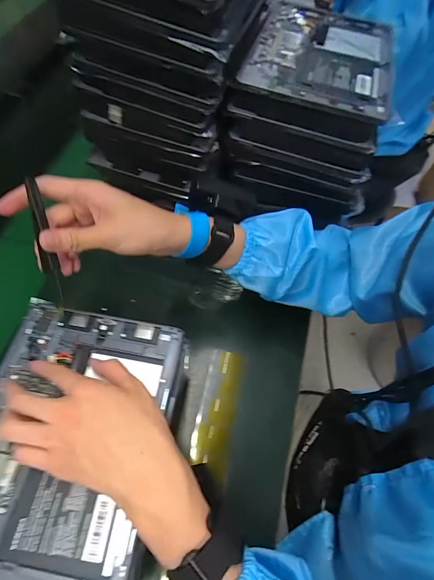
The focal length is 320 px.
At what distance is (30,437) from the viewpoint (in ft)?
0.792

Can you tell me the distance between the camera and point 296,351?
0.463 metres

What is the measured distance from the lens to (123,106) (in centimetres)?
36.7

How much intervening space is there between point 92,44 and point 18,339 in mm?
311

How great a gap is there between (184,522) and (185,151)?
0.362 metres

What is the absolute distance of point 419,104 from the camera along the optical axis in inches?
28.50

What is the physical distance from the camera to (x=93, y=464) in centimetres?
22.9

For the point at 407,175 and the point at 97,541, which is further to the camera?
the point at 407,175

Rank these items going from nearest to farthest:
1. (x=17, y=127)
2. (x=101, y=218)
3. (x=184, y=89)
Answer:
(x=101, y=218) → (x=184, y=89) → (x=17, y=127)

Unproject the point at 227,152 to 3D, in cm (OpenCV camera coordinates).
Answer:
(1.3, -17.7, 42.1)

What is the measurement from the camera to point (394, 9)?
1.654ft

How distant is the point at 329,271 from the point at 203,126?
0.724 feet

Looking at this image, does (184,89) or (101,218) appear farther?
(184,89)

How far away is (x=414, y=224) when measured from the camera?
336 millimetres

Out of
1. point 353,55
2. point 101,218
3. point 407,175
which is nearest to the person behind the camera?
point 101,218

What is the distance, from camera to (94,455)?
230mm

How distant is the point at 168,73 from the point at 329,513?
1.787ft

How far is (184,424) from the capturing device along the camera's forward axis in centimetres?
40.0

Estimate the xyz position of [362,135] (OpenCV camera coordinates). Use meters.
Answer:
(0.157, -0.166, 0.358)

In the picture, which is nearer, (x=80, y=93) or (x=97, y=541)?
(x=97, y=541)

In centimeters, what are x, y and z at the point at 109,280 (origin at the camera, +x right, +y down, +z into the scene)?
(-16.0, -1.5, 47.4)

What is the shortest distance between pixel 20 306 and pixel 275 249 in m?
0.414

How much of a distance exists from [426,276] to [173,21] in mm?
335
